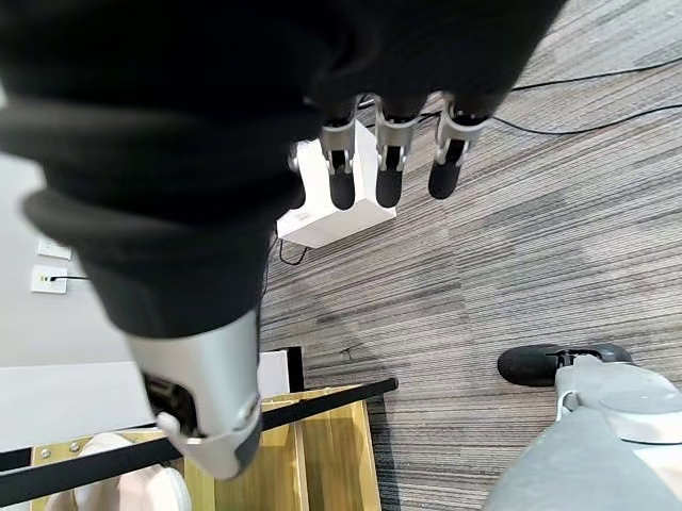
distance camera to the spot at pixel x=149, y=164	0.038 m.
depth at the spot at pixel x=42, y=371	0.494 m.
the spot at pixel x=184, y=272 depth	0.051 m.
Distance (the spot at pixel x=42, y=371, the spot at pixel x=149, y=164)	0.621 m.
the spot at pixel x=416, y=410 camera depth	0.703 m.
